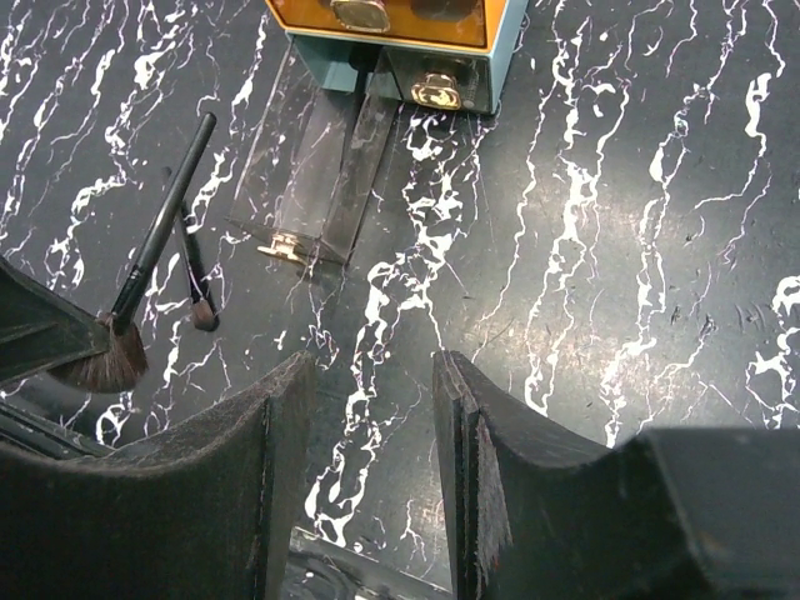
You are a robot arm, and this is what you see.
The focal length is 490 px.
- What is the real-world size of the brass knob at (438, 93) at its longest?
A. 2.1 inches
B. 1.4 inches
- B. 1.4 inches
